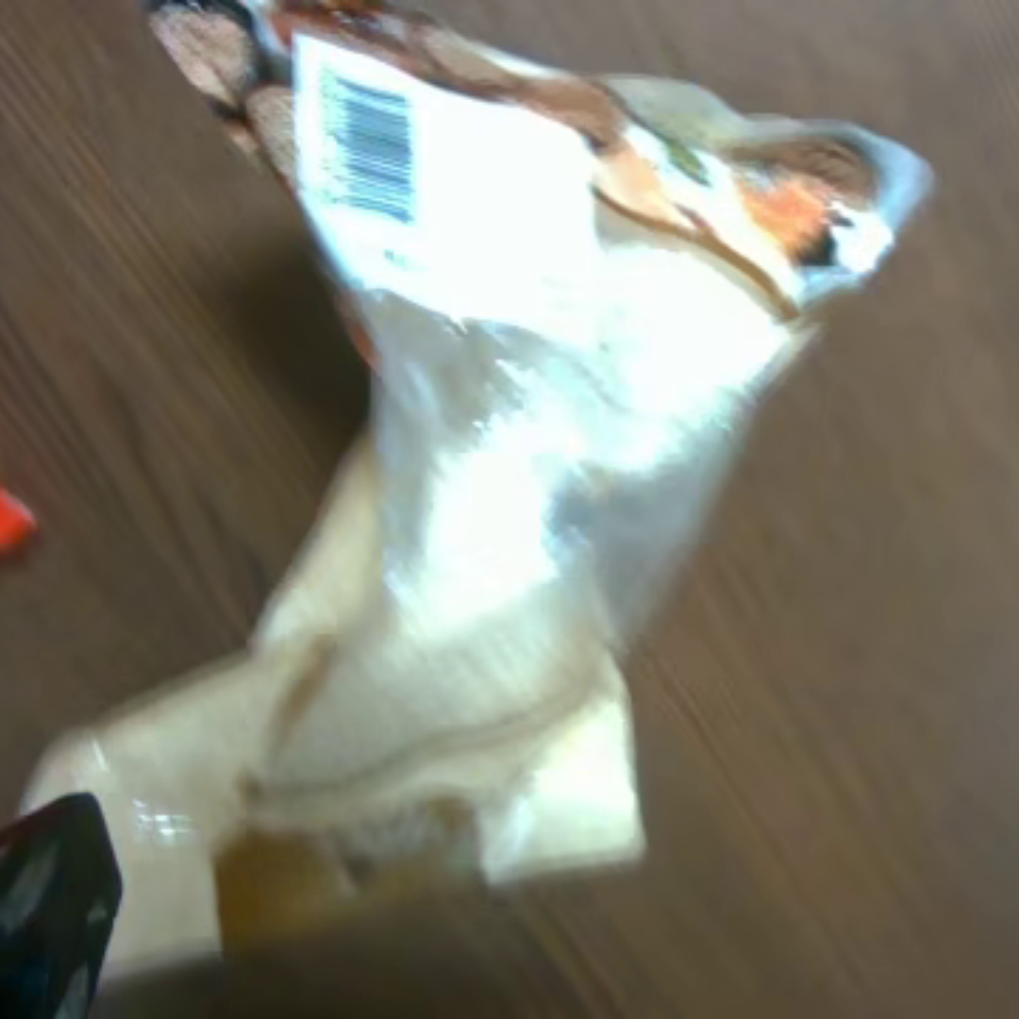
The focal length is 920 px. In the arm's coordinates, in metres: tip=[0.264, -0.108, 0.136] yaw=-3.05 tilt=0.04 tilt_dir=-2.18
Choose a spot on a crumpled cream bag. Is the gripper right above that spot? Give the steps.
Crumpled cream bag: at (468, 485)
Spot straight below the gripper: (592, 533)
Gap right in the picture ≈ -0.020 m
Gap up in the picture ≈ 0.014 m
Picture right, in the arm's axes = (cos(yaw), sin(yaw)) = (cos(-3.05), sin(-3.05)) = (-0.996, -0.091)
Picture up, in the arm's axes = (-sin(yaw), cos(yaw)) = (0.091, -0.996)
Move = gap right × picture right + gap up × picture up = -0.020 × (-0.996, -0.091) + 0.014 × (0.091, -0.996) = (0.021, -0.012) m
New position = tip + move = (0.264, -0.108) + (0.021, -0.012) = (0.285, -0.120) m
Distance to move = √(0.021² + (-0.012)²) = 0.024 m
Lined up (within 0.02 m)? 0.024 ≥ 0.02, so no
